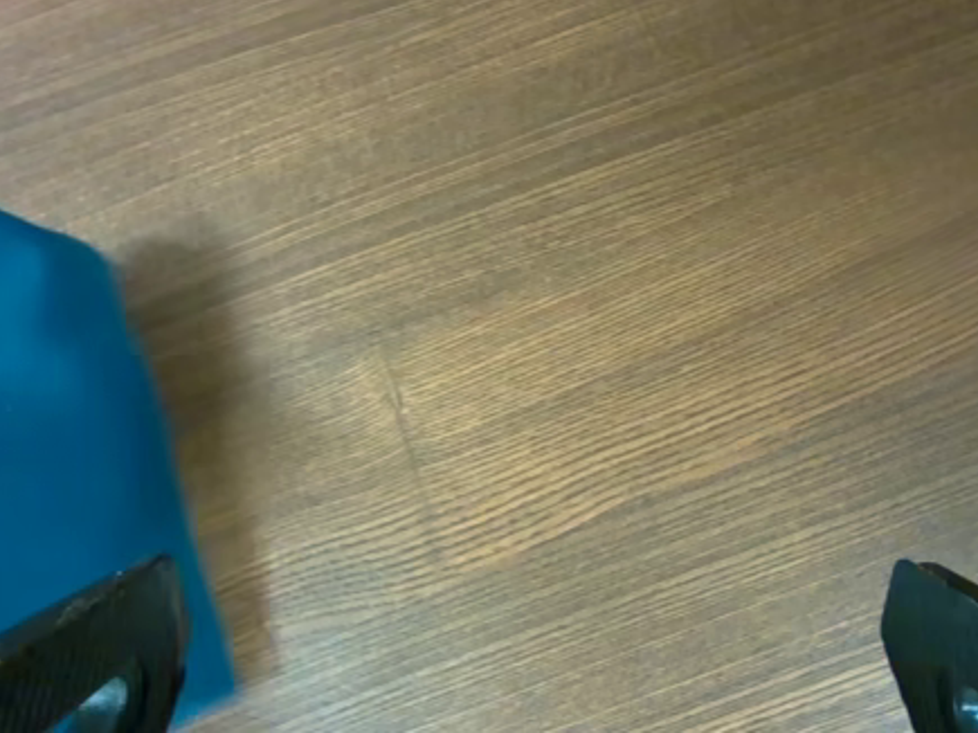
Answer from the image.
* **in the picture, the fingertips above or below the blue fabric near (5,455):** Below.
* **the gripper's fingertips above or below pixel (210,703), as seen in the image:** Above.
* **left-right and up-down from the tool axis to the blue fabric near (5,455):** Left 21 cm / down 9 cm.
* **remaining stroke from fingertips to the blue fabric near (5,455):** 16 cm.
